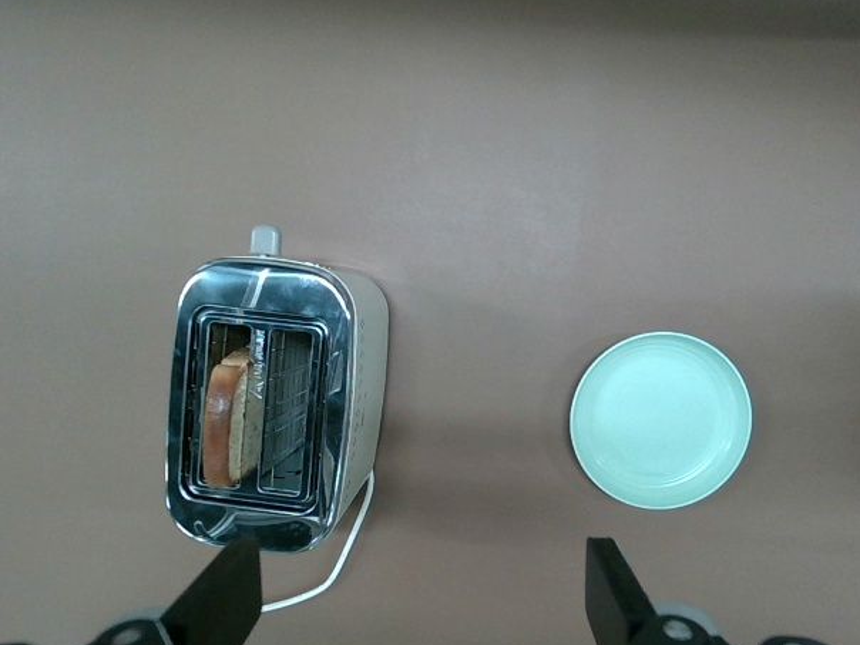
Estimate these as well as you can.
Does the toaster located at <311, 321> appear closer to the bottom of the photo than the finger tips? No
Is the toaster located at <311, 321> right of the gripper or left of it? Left
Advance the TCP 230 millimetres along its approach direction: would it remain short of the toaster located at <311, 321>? Yes
